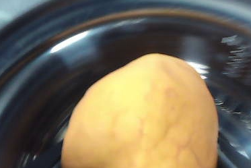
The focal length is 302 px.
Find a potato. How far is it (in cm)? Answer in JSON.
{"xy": [142, 151], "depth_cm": 8.8}
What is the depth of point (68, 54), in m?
0.187
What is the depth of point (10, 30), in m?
0.173
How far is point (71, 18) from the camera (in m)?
0.175
